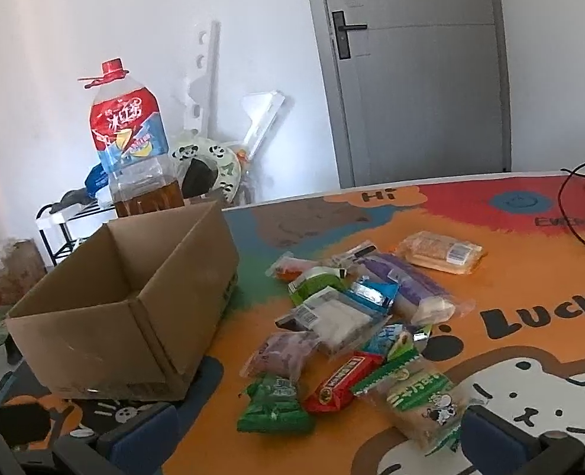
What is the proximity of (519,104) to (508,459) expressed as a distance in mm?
2101

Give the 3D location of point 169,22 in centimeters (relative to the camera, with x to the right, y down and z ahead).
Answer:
(-60.1, -106.3, 192.1)

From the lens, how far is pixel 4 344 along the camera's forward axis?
1.933 meters

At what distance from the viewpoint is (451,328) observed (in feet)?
1.208

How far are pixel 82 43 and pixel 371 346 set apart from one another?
7.524 feet

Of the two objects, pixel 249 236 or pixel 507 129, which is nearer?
pixel 249 236

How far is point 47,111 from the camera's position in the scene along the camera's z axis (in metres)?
2.136

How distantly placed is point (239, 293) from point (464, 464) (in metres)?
0.318

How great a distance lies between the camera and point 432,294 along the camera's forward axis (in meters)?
0.367

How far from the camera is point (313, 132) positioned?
2.114 m

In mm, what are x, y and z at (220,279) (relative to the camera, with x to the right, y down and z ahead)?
(-74, 41, 445)

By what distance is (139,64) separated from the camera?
6.599 ft

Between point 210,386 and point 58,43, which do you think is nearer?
point 210,386

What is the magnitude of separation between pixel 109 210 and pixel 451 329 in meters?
2.145

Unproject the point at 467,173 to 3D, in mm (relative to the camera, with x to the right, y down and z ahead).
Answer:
(887, -349, 2132)

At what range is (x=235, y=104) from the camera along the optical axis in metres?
2.077

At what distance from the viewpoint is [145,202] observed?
2.125ft

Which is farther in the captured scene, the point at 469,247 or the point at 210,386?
the point at 469,247

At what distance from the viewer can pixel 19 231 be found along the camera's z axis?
2.475 meters

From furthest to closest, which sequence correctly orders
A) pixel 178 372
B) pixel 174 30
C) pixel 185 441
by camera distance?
pixel 174 30 → pixel 178 372 → pixel 185 441

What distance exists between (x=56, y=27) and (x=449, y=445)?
2524mm

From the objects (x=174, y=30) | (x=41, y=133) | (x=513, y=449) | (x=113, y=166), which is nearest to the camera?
(x=513, y=449)

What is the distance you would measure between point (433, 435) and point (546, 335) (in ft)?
0.514
